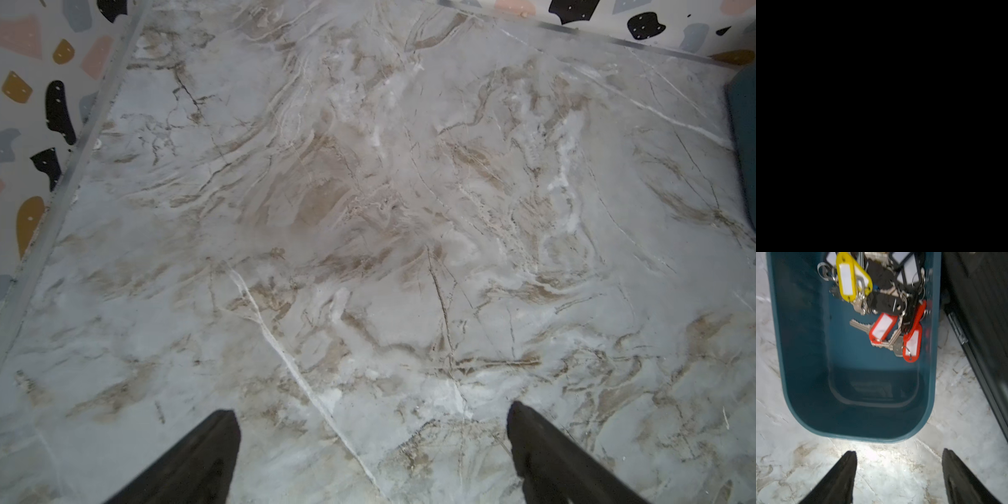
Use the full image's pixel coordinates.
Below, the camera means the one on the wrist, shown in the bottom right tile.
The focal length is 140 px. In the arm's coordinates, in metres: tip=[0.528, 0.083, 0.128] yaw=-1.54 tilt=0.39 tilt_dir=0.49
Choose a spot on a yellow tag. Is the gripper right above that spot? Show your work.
Yellow tag: pixel (846, 276)
Going straight down, the gripper lands at: (910, 425)
Error right in the image ≈ -0.084 m
Error up in the image ≈ 0.157 m
Image right, in the arm's axes = (cos(yaw), sin(yaw)) = (cos(-1.54), sin(-1.54)) = (0.031, -1.000)
Image up, in the arm's axes = (-sin(yaw), cos(yaw)) = (1.000, 0.031)
Move = error right · image right + error up · image up = -0.084 · (0.031, -1.000) + 0.157 · (1.000, 0.031) = (0.154, 0.089) m
Goal = tip + move = (0.528, 0.083) + (0.154, 0.089) = (0.682, 0.172) m
Distance to move = √(0.154² + 0.089²) = 0.178 m
Lined up (within 0.02 m)? 0.178 ≥ 0.02, so no
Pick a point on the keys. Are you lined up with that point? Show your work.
Keys: pixel (887, 306)
Going straight down, the gripper lands at: (910, 425)
Error right in the image ≈ -0.036 m
Error up in the image ≈ 0.125 m
Image right, in the arm's axes = (cos(yaw), sin(yaw)) = (cos(-1.54), sin(-1.54)) = (0.031, -1.000)
Image up, in the arm's axes = (-sin(yaw), cos(yaw)) = (1.000, 0.031)
Move = error right · image right + error up · image up = -0.036 · (0.031, -1.000) + 0.125 · (1.000, 0.031) = (0.124, 0.040) m
Goal = tip + move = (0.528, 0.083) + (0.124, 0.040) = (0.652, 0.123) m
Distance to move = √(0.124² + 0.040²) = 0.130 m
Lined up (within 0.02 m)? 0.130 ≥ 0.02, so no
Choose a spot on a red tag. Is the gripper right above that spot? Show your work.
Red tag: pixel (882, 327)
Going straight down, the gripper lands at: (910, 425)
Error right in the image ≈ -0.044 m
Error up in the image ≈ 0.102 m
Image right, in the arm's axes = (cos(yaw), sin(yaw)) = (cos(-1.54), sin(-1.54)) = (0.031, -1.000)
Image up, in the arm's axes = (-sin(yaw), cos(yaw)) = (1.000, 0.031)
Move = error right · image right + error up · image up = -0.044 · (0.031, -1.000) + 0.102 · (1.000, 0.031) = (0.101, 0.047) m
Goal = tip + move = (0.528, 0.083) + (0.101, 0.047) = (0.629, 0.130) m
Distance to move = √(0.101² + 0.047²) = 0.111 m
Lined up (within 0.02 m)? 0.111 ≥ 0.02, so no
